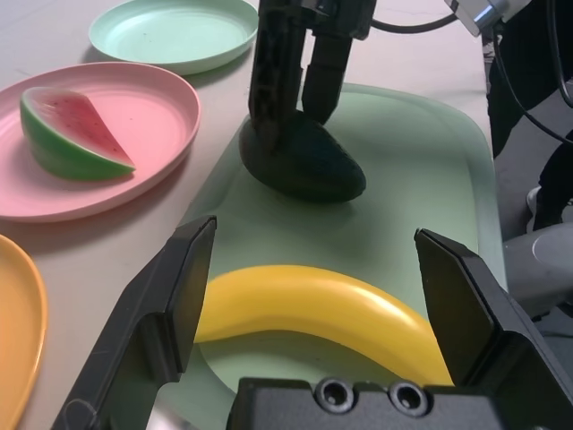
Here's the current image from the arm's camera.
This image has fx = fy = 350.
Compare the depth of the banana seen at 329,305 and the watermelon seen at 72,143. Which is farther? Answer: the watermelon
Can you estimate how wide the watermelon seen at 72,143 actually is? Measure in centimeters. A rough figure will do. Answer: 6 centimeters
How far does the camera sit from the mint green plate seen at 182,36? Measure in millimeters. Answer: 428 millimeters
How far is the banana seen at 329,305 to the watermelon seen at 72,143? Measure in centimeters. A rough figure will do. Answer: 22 centimeters
